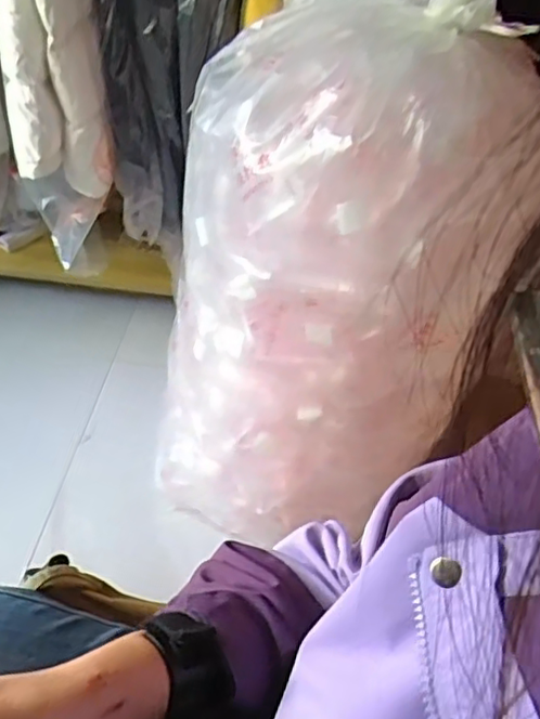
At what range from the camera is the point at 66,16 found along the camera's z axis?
3.314ft

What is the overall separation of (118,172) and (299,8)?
49.6 cm

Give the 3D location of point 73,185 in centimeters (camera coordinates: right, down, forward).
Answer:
(-33.9, -29.6, 120.5)

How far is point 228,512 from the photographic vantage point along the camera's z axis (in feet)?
3.374

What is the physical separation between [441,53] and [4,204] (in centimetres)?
94.6

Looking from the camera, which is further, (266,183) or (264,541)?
(264,541)

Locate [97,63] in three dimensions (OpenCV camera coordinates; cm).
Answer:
(-26.3, -44.4, 108.3)

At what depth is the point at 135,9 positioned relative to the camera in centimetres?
104.4

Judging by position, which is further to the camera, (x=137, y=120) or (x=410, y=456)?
(x=137, y=120)

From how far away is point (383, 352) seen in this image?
2.617ft

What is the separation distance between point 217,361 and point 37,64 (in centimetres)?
52.5

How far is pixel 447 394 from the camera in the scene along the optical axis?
85.3cm

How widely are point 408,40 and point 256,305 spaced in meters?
0.305

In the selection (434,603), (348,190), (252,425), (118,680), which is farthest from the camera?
(252,425)

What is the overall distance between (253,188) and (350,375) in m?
0.239

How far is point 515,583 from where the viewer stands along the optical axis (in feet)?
0.808

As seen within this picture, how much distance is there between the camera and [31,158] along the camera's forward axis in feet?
3.683

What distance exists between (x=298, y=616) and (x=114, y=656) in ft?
0.362

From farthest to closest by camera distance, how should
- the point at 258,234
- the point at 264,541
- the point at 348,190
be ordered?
the point at 264,541 → the point at 258,234 → the point at 348,190

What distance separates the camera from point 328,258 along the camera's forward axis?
74.0 cm

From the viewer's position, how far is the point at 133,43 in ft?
3.538

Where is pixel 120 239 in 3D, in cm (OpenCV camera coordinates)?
(-36.9, -29.1, 172.5)

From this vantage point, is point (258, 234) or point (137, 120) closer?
point (258, 234)
